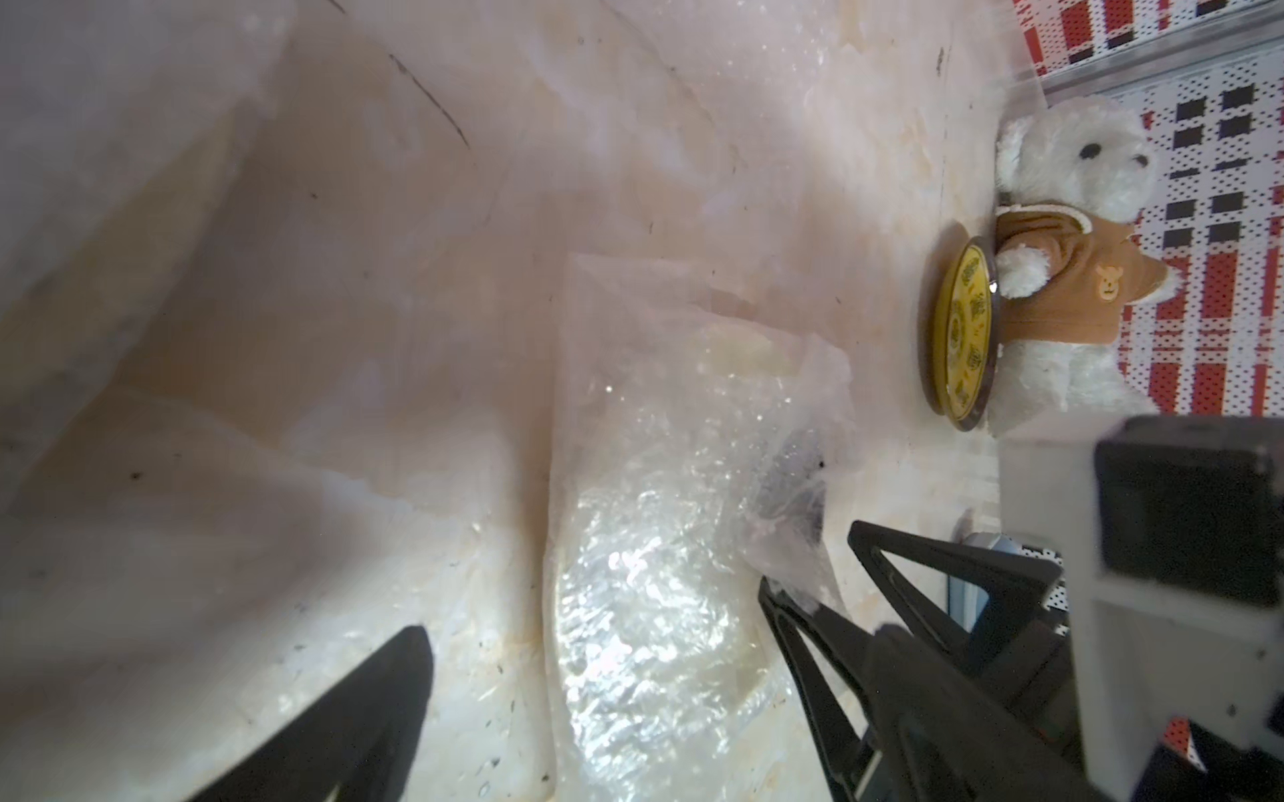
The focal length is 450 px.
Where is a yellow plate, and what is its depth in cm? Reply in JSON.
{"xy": [965, 343], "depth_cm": 40.4}
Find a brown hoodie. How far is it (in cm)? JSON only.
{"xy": [1103, 274], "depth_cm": 41.2}
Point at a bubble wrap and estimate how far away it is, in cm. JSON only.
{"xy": [635, 644], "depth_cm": 16.5}
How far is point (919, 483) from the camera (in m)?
0.368
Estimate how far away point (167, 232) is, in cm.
8.6
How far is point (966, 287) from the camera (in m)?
0.363
